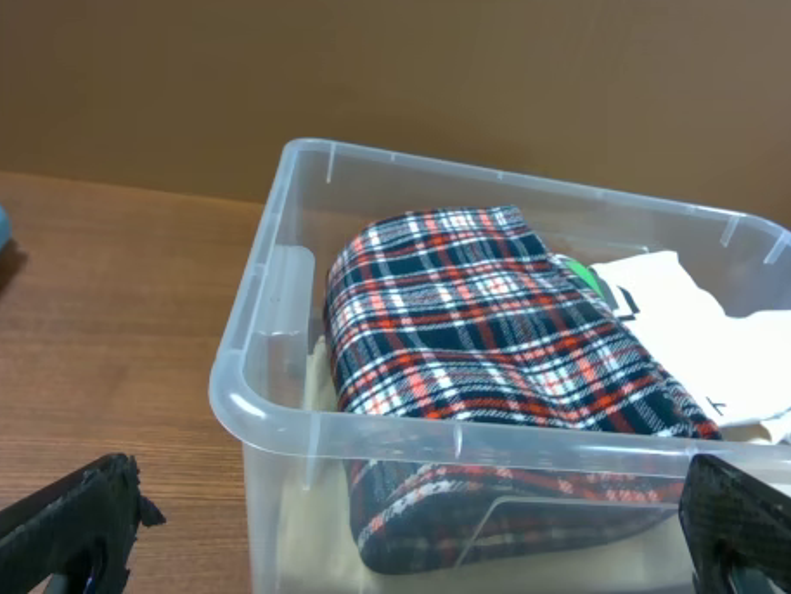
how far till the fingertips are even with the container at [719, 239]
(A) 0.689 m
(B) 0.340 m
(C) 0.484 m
B
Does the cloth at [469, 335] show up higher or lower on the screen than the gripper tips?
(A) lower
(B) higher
B
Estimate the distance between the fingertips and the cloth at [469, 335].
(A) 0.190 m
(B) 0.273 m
A
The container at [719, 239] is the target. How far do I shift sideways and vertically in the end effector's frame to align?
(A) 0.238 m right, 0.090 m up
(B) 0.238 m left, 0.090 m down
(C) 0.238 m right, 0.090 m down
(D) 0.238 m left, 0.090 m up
C
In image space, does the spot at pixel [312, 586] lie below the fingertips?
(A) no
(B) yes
B
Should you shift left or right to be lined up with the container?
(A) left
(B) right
B
